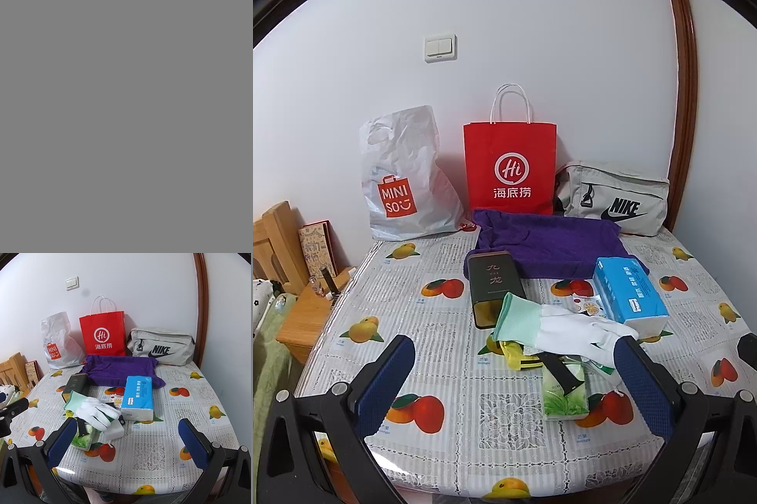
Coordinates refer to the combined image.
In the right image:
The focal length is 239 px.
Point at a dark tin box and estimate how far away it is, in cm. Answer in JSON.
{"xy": [494, 285], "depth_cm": 35.8}
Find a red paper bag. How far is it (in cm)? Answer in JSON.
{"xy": [510, 165], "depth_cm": 55.5}
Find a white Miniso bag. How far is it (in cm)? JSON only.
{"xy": [403, 182], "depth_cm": 45.9}
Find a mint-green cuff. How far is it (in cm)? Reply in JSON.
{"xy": [519, 321], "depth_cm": 32.2}
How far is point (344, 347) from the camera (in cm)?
30.8
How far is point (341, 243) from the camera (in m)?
0.729
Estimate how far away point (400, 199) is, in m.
0.483
